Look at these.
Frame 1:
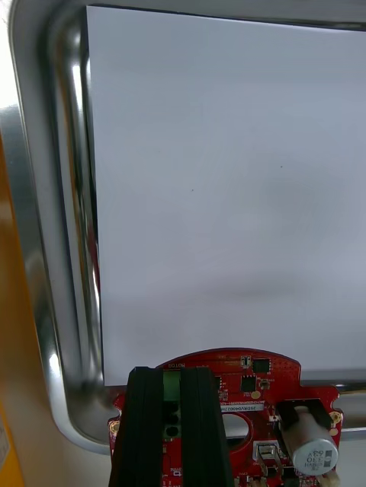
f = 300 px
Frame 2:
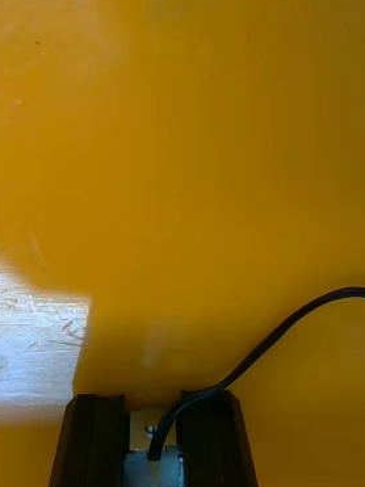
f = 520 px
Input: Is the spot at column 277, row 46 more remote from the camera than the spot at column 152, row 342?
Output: no
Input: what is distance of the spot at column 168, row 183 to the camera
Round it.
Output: 8 cm
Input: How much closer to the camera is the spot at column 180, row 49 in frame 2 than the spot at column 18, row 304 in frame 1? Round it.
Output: 11 cm
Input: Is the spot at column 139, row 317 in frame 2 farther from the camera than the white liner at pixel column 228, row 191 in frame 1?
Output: no
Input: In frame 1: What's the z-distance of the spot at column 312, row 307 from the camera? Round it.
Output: 19 cm
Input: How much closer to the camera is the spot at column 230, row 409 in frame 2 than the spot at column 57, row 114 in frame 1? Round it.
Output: 4 cm
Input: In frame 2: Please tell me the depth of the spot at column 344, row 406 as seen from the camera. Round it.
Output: 10 cm
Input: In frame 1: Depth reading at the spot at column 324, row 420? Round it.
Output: 11 cm
